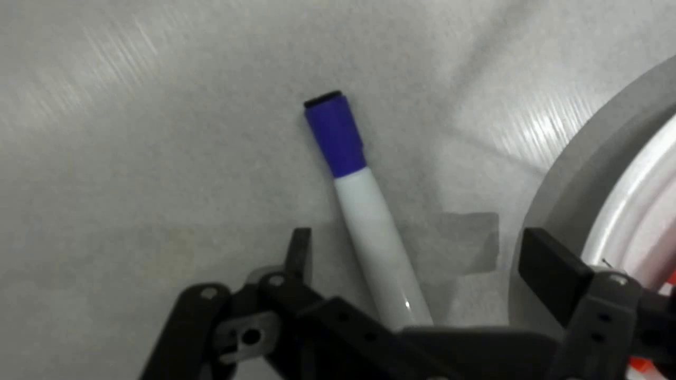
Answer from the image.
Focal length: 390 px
(1) For point column 564, row 274 and the purple-capped marker at pixel column 377, row 235, whose distance to the camera is larger? Reply in plain English.
Solution: It's the purple-capped marker at pixel column 377, row 235.
(2) Estimate how far from the lens the table at pixel column 159, row 174 is. (in m) A rough figure will do. Reply in plain English.
Solution: 0.17 m.
(3) Checking: how far is point column 637, row 81 from my camera right now? (in m) A rough figure will do. Reply in plain English.
Solution: Point column 637, row 81 sits about 0.16 m away.
(4) If I'm looking through this camera, how far away is point column 17, row 248? (in m) A rough figure will do. Reply in plain English.
Solution: Estimated at 0.18 m.
(5) Checking: how far is point column 140, row 206 from my camera right now? (in m) A rough figure will do. Reply in plain English.
Solution: Roughly 0.17 m from the viewpoint.
(6) Is point column 197, row 111 more than 0.3 m from where the picture was taken? Reply YES or NO.
Solution: NO.
